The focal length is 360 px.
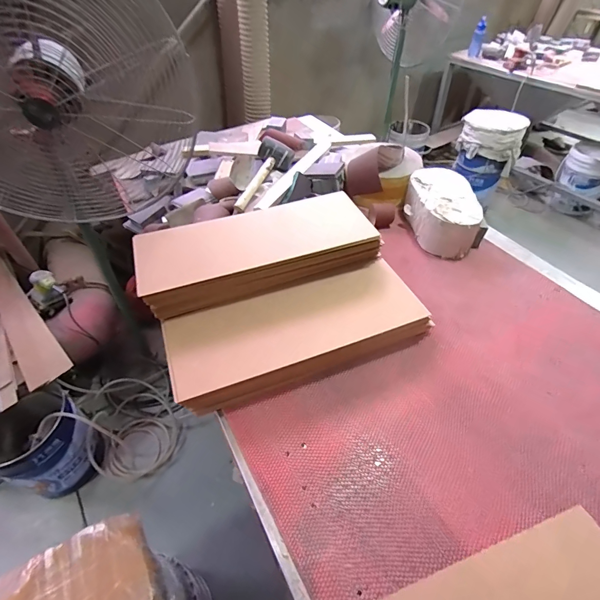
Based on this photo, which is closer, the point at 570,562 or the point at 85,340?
the point at 570,562

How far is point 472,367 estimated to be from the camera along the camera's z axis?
752 millimetres

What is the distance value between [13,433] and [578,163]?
2954mm

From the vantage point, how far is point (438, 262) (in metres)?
0.988

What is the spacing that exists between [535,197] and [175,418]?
97.55 inches

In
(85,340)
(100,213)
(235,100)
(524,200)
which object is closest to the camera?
(100,213)

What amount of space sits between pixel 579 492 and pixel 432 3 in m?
2.096

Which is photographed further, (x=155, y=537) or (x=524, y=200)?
(x=524, y=200)

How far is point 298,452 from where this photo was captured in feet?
2.132

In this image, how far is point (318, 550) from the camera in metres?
0.544

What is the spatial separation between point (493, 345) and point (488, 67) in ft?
6.974

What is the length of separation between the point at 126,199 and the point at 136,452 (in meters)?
0.935

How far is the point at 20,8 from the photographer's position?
0.741 metres

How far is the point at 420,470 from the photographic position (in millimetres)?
629

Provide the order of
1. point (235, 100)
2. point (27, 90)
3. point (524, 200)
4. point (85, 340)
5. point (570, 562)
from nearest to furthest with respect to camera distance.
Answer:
point (570, 562), point (27, 90), point (85, 340), point (235, 100), point (524, 200)

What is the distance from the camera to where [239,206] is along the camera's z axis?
101.4 cm

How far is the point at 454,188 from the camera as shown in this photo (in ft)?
3.345

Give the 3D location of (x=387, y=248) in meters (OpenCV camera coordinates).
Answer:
(0.251, -0.146, 1.021)

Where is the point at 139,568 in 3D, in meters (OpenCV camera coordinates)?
(-0.313, 0.526, 0.698)

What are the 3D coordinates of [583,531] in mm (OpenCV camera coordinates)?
(384, 313, 482)

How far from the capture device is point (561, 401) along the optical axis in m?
0.690

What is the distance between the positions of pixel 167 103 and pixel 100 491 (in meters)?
1.698
